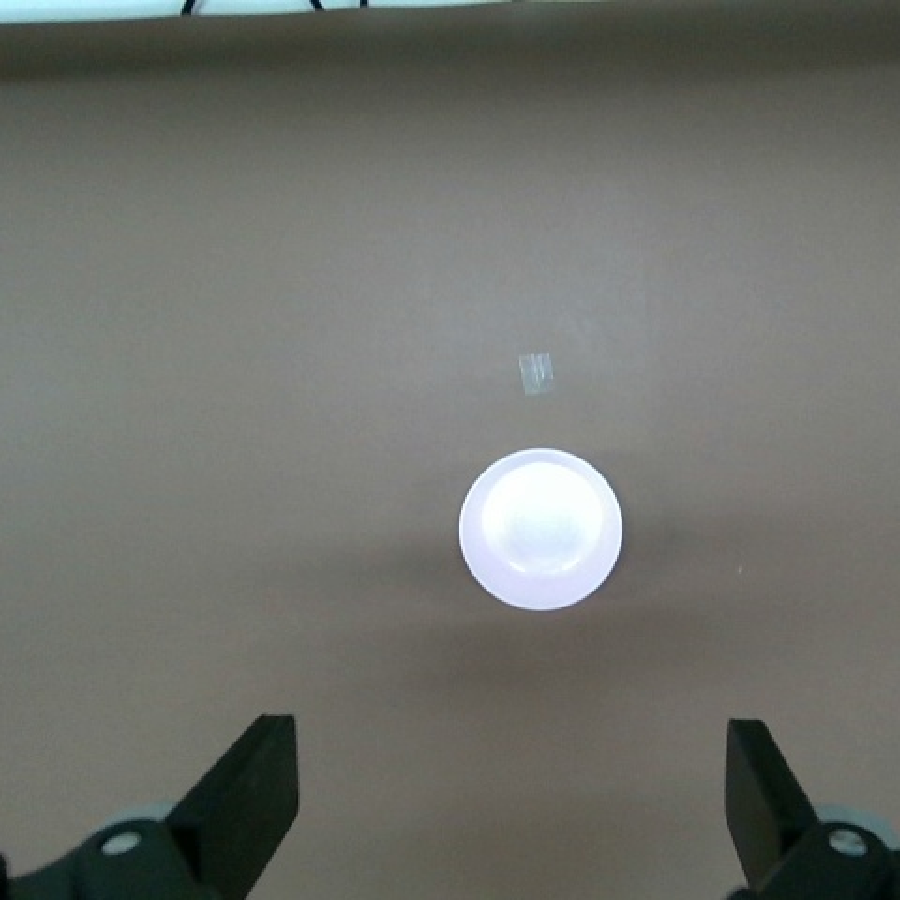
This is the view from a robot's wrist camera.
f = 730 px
State the distance between the gripper fingertips and the pink bowl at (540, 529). -> roughly 16.3 in
